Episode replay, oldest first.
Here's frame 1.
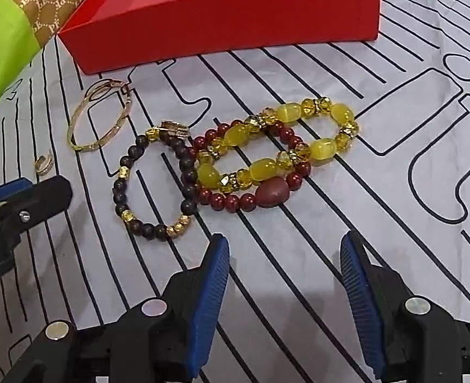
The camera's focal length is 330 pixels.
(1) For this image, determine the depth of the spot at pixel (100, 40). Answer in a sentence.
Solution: I'd estimate 22 centimeters.
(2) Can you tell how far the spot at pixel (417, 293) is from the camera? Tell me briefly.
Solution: 12 centimeters, roughly.
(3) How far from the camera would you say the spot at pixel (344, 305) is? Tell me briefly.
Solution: Estimated at 13 centimeters.
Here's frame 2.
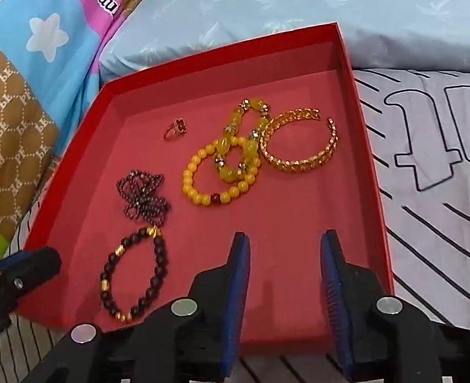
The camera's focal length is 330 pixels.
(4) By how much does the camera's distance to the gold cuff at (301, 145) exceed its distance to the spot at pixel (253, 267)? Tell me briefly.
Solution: Just about 4 centimeters.
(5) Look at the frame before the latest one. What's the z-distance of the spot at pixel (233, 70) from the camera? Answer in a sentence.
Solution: That's 21 centimeters.
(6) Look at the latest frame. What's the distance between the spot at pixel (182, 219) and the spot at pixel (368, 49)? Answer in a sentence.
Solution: I get 21 centimeters.
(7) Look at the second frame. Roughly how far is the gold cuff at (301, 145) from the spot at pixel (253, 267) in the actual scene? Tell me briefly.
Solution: Straight line: 10 centimeters.
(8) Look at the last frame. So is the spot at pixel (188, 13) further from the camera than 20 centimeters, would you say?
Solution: yes
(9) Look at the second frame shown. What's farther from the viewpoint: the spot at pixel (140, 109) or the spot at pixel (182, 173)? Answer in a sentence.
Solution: The spot at pixel (140, 109) is further.
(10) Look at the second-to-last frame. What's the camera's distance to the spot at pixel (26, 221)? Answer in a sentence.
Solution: It's roughly 13 centimeters from the lens.
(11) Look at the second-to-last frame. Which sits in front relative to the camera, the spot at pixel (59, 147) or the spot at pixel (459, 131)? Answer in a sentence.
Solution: The spot at pixel (459, 131) is nearer.
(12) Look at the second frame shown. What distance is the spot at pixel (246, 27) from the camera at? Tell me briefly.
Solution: Maybe 31 centimeters.
